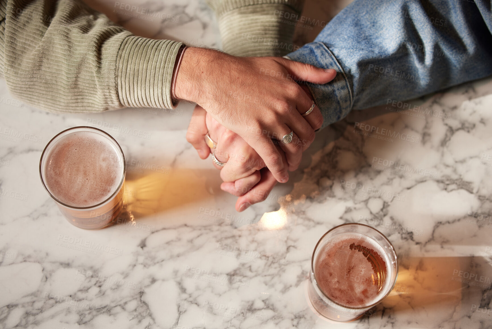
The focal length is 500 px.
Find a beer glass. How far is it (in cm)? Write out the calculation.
Location: (78, 178)
Edges: (72, 128), (100, 228)
Size in the image = √((100 - 72)² + (228 - 128)²) = 104 px
Physical size ≈ 10.6 cm
Depth = focal length · physical size / size in the image = 500 · 10.6 / 104 = 51.0 cm
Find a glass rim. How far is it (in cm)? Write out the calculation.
Location: (316, 279)
Edges: (321, 237), (386, 295)
Size in the image = √((386 - 321)² + (295 - 237)²) = 87 px
Physical size ≈ 8.2 cm
Depth = focal length · physical size / size in the image = 500 · 8.2 / 87 = 47.1 cm
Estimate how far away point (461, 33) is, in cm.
55.1
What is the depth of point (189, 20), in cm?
62.8
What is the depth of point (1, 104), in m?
0.583
